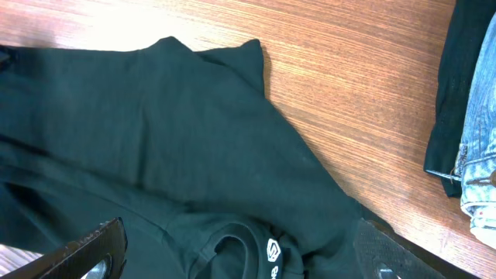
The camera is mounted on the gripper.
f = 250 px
Looking down the gripper's axis, the fingertips are behind the black garment at (x=448, y=109) by 178 mm.
Laterally, the black garment at (x=448, y=109) lies away from the gripper tips by 210 mm right.
